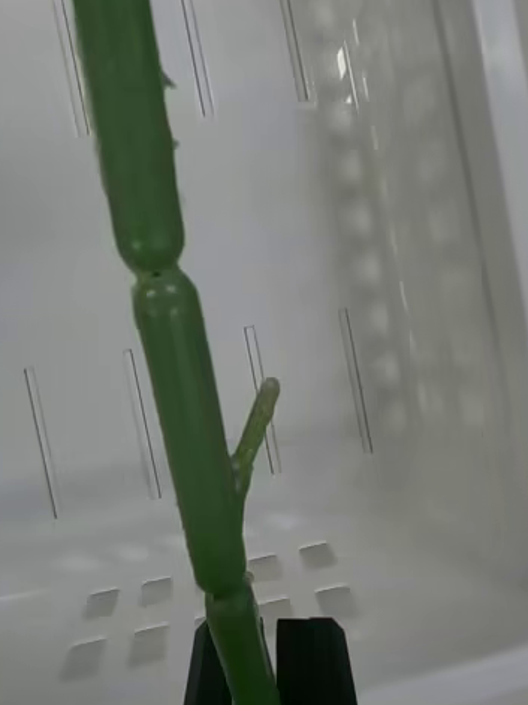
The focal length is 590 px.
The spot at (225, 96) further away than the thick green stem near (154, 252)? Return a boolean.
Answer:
True
